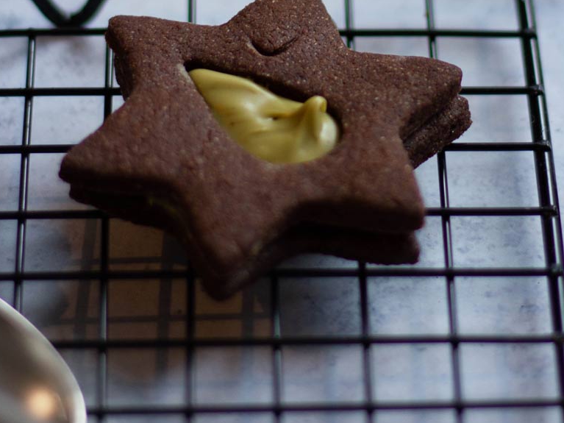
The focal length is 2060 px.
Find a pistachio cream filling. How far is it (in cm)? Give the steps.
Location: (267, 118)
Edge pixels: (190, 76), (332, 148)
Apparent span = √((332 - 190)² + (148 - 76)²) = 159 px
Real span ≈ 2.6 cm
Distance = focal length · real span / apparent span = 2060 · 2.6 / 159 = 33.7 cm
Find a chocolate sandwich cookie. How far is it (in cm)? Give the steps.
Location: (267, 136)
Edge pixels: (73, 148), (454, 136)
Apparent span = √((454 - 73)² + (148 - 136)²) = 381 px
Real span ≈ 6.3 cm
Distance = focal length · real span / apparent span = 2060 · 6.3 / 381 = 34.1 cm
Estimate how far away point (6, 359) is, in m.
0.324
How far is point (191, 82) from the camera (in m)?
0.348
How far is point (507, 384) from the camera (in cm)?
33.4
